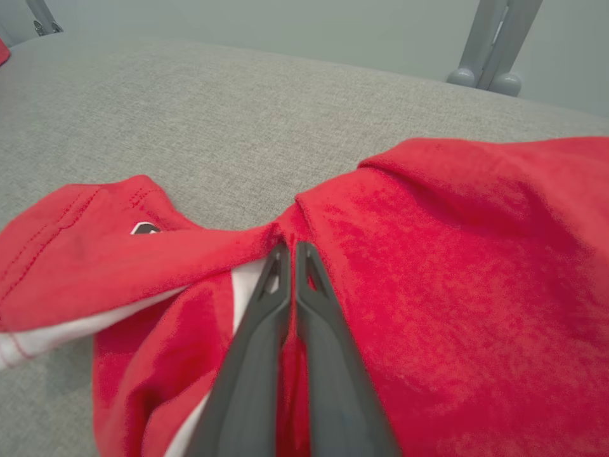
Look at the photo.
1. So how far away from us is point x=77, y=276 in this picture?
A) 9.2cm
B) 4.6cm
A
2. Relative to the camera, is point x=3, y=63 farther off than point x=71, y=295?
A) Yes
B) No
A
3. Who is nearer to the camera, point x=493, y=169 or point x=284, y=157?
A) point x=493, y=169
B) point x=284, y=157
A
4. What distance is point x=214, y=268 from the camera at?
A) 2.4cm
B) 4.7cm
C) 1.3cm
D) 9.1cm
D
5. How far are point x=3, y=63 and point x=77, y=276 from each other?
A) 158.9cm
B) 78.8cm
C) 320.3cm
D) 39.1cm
D
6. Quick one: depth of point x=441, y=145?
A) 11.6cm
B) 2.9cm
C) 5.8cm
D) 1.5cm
A
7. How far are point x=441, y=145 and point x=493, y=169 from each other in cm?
1.9cm
